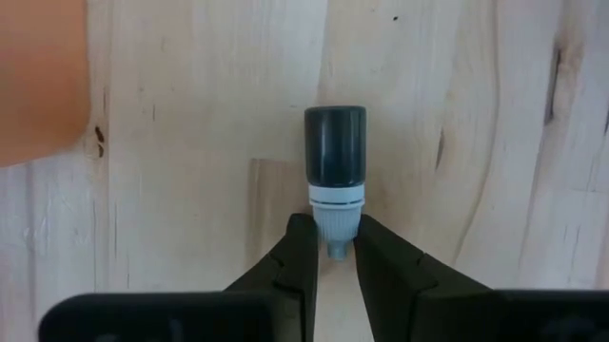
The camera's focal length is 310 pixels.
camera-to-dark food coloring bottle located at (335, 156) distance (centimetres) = 8.9
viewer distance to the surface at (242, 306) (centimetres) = 3.5
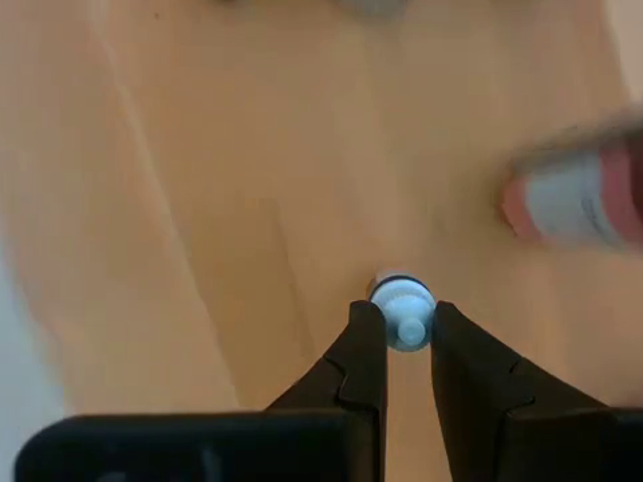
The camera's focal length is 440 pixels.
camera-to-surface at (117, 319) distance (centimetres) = 15.6
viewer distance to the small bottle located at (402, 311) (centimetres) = 10.1
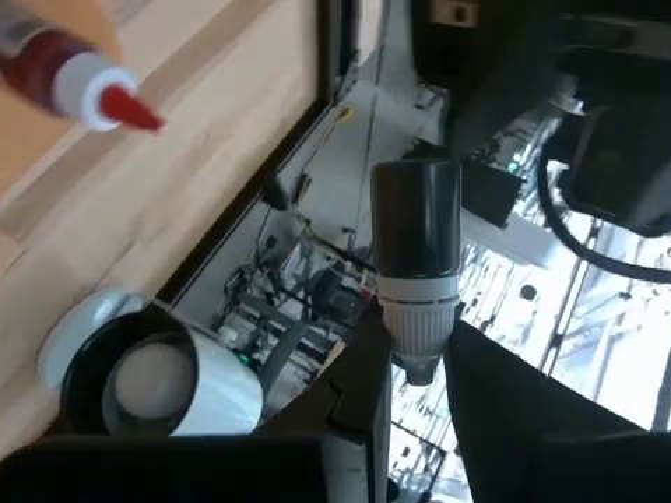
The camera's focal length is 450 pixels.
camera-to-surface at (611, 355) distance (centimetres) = 326.6
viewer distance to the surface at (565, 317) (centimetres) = 362.0
